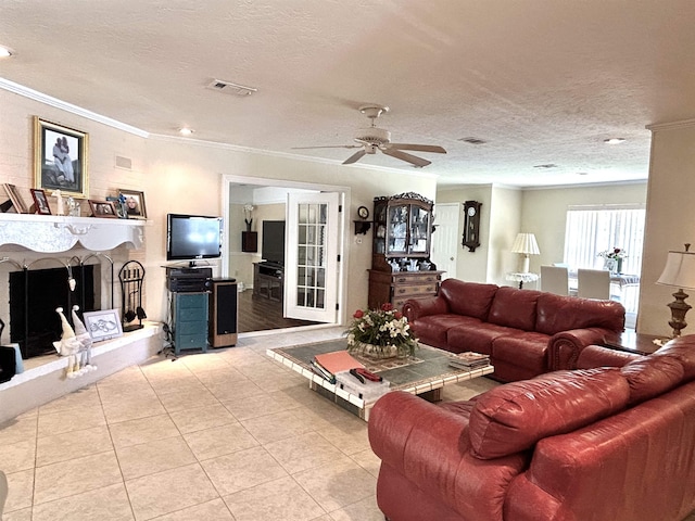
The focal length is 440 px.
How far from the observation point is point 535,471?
55.9 inches

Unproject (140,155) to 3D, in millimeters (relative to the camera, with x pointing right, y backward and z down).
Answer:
(-2207, -4660, -1118)

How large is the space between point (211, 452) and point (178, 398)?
98 cm

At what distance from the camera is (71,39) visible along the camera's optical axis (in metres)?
2.38

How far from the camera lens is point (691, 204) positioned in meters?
3.69

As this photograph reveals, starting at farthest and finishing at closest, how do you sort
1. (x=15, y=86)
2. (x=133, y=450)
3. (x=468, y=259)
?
(x=468, y=259), (x=15, y=86), (x=133, y=450)

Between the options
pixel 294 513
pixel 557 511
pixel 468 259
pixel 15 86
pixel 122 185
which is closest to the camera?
pixel 557 511

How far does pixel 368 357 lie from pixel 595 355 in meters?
1.60

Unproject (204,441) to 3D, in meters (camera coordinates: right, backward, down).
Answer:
(-0.93, -2.85, 1.18)

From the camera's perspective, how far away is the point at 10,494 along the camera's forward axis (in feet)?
7.29

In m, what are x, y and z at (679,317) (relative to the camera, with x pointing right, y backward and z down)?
(2.46, -3.24, 0.42)

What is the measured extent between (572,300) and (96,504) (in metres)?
4.02

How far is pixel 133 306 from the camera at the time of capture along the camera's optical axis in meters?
4.63

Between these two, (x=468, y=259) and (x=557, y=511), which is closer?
(x=557, y=511)

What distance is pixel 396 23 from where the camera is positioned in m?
2.09

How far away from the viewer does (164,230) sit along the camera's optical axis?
4.89 metres

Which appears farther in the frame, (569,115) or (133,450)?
(569,115)

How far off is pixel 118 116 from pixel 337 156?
2.61 meters

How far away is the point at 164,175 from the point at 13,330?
2168mm

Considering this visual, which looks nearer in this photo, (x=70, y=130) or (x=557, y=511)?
(x=557, y=511)

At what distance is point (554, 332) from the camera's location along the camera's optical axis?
13.6ft

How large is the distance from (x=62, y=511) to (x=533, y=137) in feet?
15.3

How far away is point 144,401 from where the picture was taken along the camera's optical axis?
11.4ft
